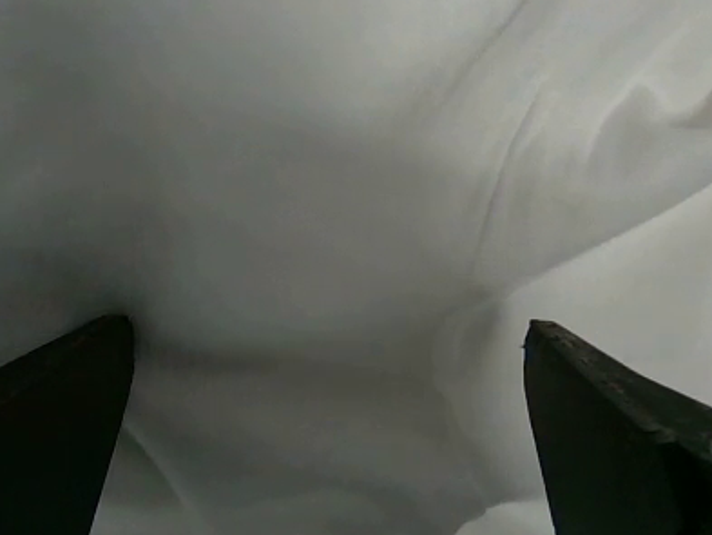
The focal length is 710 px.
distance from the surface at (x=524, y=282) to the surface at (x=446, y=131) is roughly 1.8 inches
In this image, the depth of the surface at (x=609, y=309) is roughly 7.4 inches.
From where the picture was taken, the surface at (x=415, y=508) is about 7.5 inches away.
